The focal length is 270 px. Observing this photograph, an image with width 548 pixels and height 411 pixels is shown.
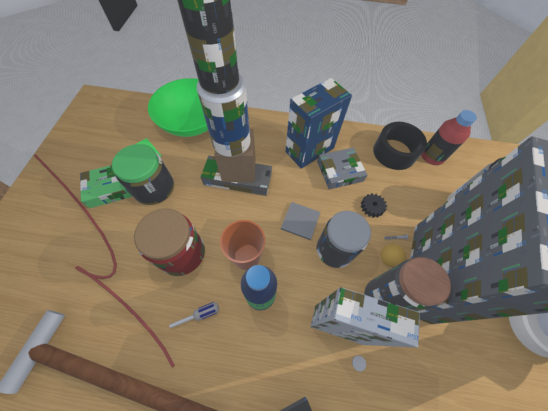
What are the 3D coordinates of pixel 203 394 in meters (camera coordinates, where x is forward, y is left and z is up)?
(0.401, 0.106, -0.284)

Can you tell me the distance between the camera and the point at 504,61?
1894 mm

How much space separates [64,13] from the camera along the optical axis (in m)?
2.044

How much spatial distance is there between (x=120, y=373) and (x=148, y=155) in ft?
1.151

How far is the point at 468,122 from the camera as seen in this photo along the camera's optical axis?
0.503 m

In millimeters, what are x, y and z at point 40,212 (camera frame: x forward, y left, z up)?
(530, 463, -14)

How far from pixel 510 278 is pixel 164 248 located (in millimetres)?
411

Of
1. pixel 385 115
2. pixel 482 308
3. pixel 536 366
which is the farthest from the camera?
pixel 385 115

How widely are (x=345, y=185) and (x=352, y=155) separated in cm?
6.8

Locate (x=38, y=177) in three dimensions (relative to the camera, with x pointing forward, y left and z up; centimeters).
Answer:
(56.7, 50.1, 6.0)

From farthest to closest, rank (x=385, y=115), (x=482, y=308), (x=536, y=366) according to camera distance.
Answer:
(x=385, y=115), (x=536, y=366), (x=482, y=308)

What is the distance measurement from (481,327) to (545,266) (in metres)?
0.294

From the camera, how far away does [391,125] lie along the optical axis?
0.590 metres

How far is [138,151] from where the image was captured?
0.482 metres

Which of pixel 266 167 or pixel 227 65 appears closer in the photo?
pixel 227 65

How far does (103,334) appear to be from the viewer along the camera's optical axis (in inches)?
17.11

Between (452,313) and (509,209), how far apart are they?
163 millimetres

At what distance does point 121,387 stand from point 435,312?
467 mm

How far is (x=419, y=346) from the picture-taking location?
1.432 ft

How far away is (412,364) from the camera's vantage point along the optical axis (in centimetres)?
42.5

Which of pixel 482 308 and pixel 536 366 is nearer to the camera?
pixel 482 308

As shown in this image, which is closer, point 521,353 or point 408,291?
point 408,291

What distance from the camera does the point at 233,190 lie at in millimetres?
560
